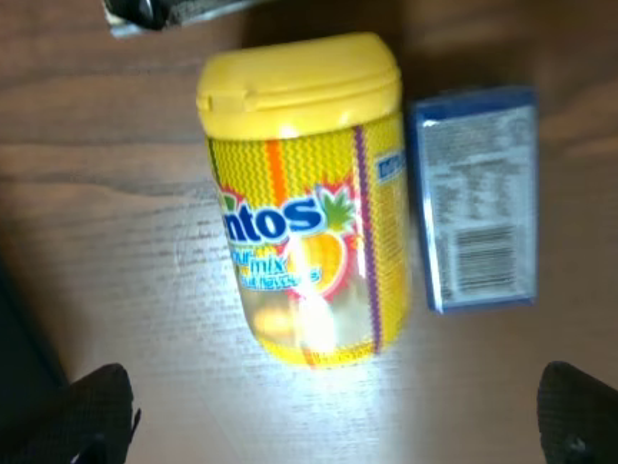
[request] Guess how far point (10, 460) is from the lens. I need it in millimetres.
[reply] 63 millimetres
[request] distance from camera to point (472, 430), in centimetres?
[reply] 22.1 centimetres
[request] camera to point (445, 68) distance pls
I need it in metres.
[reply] 0.155 metres
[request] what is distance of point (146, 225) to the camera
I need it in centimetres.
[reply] 18.8 centimetres
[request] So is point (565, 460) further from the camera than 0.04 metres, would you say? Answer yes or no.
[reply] Yes
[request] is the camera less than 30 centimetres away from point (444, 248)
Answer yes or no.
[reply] Yes
